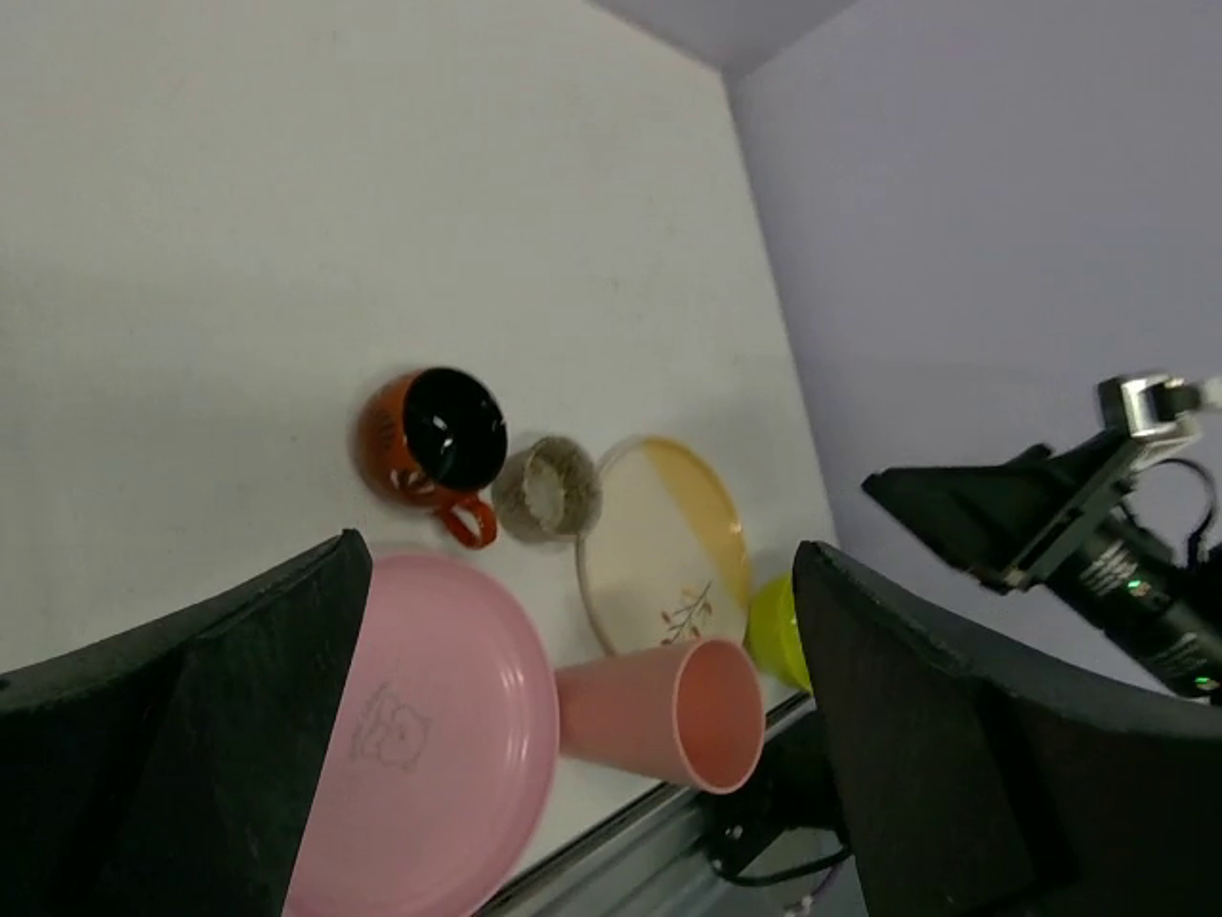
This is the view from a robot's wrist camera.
Suppose a caption reads 'the dark red-orange mug appears on the right side of the salmon-pink cup seen at <659, 711>'. Is the caption correct? Return JSON.
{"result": "no"}

After rotating the frame by 180°, which direction from the dark red-orange mug, right or left, would you look to find the salmon-pink cup seen at <659, 711>? Return JSON.
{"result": "left"}

Reading the photo row by row from the bottom, which of the dark red-orange mug or the salmon-pink cup seen at <659, 711> would you reach first? Return JSON.
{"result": "the salmon-pink cup"}

